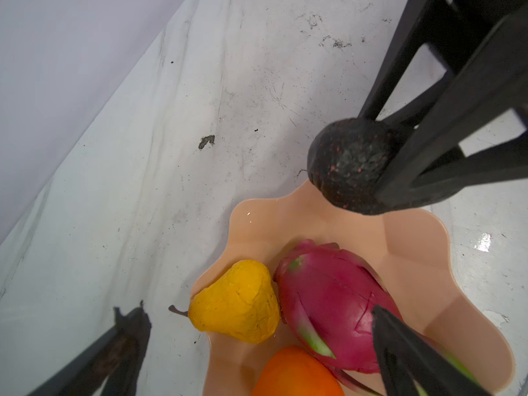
Give the 3D coordinates of the yellow pear relative to the camera origin, in centimetres, with the axis convention x right, y up, z backward.
=> (-2.0, -9.3, -19.5)
